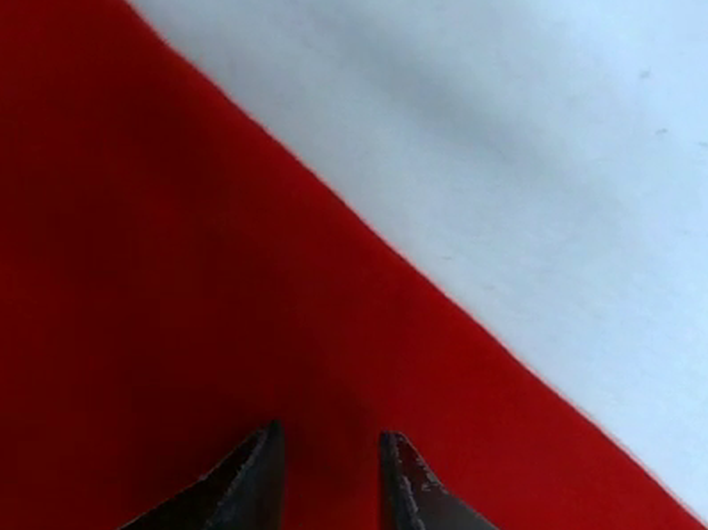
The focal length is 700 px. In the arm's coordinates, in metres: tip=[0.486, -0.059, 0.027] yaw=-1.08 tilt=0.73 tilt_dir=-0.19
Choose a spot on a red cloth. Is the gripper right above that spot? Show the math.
Red cloth: at (68, 274)
Spot straight below the gripper: (309, 425)
Gap right in the image: about -0.047 m
Gap up in the image: about 0.039 m
Image right, in the arm's axes = (cos(yaw), sin(yaw)) = (cos(-1.08), sin(-1.08)) = (0.471, -0.882)
Image up, in the arm's axes = (-sin(yaw), cos(yaw)) = (0.882, 0.471)
Move = gap right * image right + gap up * image up = -0.047 * (0.471, -0.882) + 0.039 * (0.882, 0.471) = (0.012, 0.060) m
Target = tip + move = (0.486, -0.059) + (0.012, 0.060) = (0.498, 0.001) m
Length of the move = sqrt(0.012^2 + 0.060^2) = 0.061 m
Lined up (within 0.02 m)? 0.061 >= 0.02, so no
